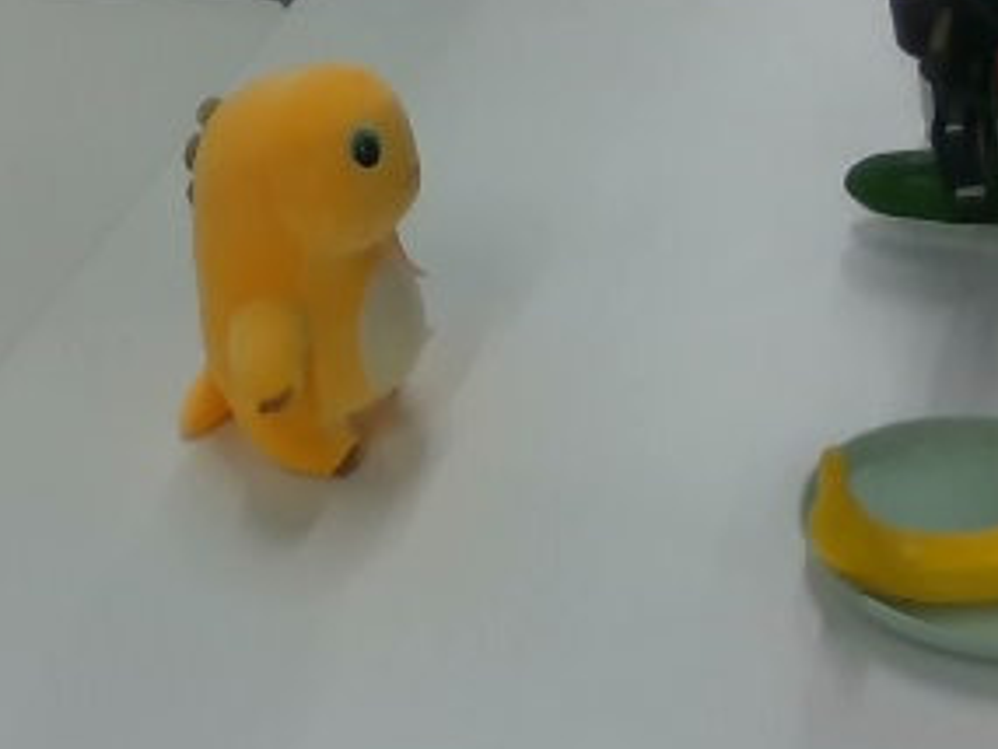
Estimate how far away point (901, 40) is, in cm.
129.6
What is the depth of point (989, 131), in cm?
131.6
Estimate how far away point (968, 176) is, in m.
1.317
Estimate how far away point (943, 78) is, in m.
1.288
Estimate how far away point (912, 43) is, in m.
1.287
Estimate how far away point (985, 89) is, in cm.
130.4
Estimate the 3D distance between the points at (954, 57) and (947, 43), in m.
0.011
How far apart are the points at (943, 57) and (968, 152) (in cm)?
5.9
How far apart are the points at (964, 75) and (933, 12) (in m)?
0.048
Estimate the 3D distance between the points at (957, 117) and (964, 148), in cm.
2.0
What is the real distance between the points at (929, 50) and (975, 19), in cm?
3.3
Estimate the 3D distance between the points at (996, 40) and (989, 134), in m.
0.069
